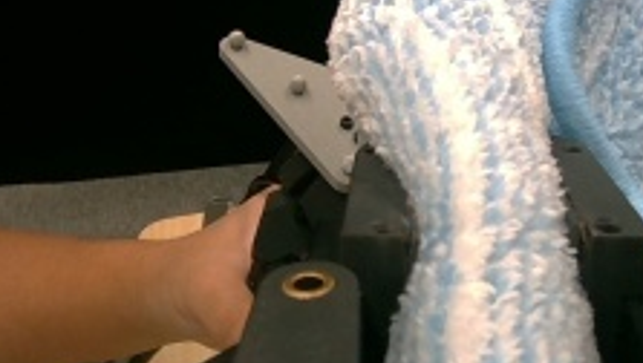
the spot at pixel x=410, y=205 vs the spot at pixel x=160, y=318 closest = spot at pixel x=410, y=205
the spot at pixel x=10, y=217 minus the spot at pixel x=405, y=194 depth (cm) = 144.3
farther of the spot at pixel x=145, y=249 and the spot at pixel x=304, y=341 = spot at pixel x=145, y=249
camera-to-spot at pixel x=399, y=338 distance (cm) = 7.4
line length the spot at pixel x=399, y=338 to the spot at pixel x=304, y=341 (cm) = 1.5
